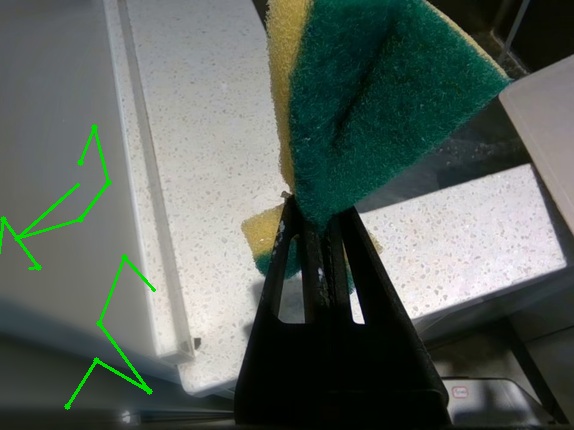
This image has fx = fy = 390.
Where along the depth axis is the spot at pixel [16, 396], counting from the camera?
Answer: It's roughly 16.7 cm from the lens.
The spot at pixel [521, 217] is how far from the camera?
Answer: Around 34.7 cm.
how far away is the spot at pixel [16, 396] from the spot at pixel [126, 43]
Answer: roughly 37.9 cm
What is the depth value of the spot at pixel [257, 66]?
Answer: It's roughly 45.2 cm from the lens.
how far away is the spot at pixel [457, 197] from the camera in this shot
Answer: Looks like 35.9 cm.
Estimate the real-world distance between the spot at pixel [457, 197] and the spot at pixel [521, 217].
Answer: roughly 5.6 cm
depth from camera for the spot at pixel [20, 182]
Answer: That's 18.1 cm.
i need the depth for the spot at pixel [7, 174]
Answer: It's 17.4 cm away.
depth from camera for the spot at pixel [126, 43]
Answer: Roughly 42.6 cm from the viewpoint.
